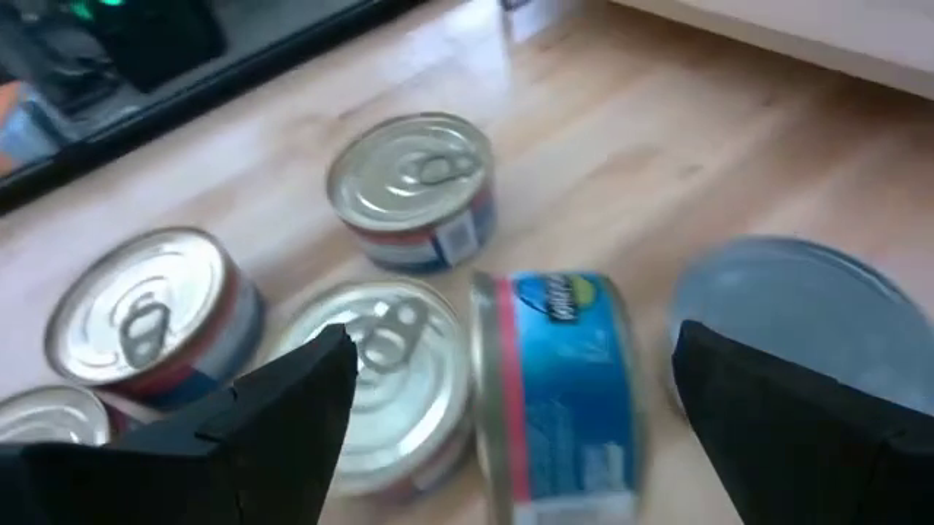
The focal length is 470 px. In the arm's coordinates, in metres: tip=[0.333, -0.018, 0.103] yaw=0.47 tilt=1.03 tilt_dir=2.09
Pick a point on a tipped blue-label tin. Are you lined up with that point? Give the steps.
Tipped blue-label tin: at (562, 382)
Spot straight below the gripper: (515, 399)
Offset right in the image ~ 0.014 m
Offset up in the image ~ 0.003 m
Image right, in the arm's axes = (cos(yaw), sin(yaw)) = (cos(0.47), sin(0.47)) = (0.892, 0.453)
Image up, in the arm's axes = (-sin(yaw), cos(yaw)) = (-0.453, 0.892)
Move = offset right * image right + offset up * image up = 0.014 * (0.892, 0.453) + 0.003 * (-0.453, 0.892) = (0.011, 0.009) m
New position = tip + move = (0.333, -0.018) + (0.011, 0.009) = (0.344, -0.009) m
Distance to move = sqrt(0.011**2 + 0.009**2) = 0.014 m
Lined up (within 0.02 m)? 0.014 < 0.02, so yes
